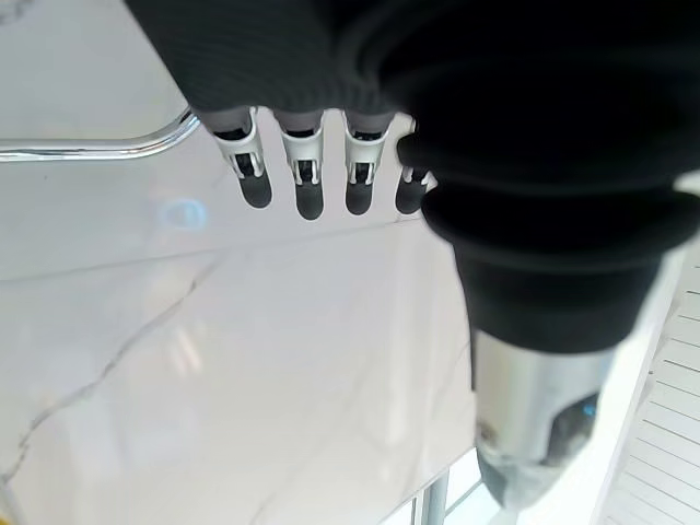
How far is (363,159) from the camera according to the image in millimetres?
139

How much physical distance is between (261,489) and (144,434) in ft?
0.91

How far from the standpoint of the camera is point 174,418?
20.50 inches

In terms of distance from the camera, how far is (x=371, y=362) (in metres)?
0.77

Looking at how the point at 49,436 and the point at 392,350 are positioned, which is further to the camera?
the point at 392,350

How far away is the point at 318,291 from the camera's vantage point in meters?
0.62

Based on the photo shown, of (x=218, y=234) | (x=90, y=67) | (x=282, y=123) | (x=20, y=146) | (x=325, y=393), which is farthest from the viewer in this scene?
(x=325, y=393)

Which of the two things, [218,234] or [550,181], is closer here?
[550,181]

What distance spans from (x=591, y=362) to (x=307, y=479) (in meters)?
0.81

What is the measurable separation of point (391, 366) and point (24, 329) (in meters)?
0.65

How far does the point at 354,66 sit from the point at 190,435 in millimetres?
620

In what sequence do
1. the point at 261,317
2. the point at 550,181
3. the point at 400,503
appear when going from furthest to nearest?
the point at 400,503 > the point at 261,317 > the point at 550,181

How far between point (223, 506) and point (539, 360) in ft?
2.42

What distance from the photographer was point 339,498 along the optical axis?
82.3 cm

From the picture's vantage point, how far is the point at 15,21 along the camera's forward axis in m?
0.32

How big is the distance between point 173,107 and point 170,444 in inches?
19.11

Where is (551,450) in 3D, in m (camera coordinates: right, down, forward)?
(0.041, 0.035, 0.070)

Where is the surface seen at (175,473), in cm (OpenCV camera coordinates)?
(-28.9, 30.6, 54.5)

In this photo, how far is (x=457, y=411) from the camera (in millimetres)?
1073

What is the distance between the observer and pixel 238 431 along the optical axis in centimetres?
59.8

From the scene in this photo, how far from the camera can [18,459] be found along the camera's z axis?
41.1cm

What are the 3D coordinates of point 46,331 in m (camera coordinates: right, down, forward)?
(-0.365, 0.058, 0.399)

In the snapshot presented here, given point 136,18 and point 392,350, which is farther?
point 392,350
